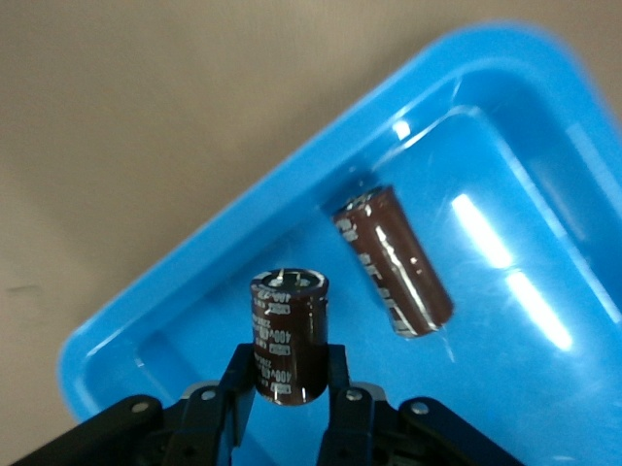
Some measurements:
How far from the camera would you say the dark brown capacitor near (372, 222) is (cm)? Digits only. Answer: 14.9
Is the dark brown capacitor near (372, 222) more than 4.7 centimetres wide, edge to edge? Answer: No.
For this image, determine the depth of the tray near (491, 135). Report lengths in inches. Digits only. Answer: 6.3
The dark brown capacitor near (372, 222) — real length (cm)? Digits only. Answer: 6.4
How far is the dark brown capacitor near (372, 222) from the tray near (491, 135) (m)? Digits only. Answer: 0.066
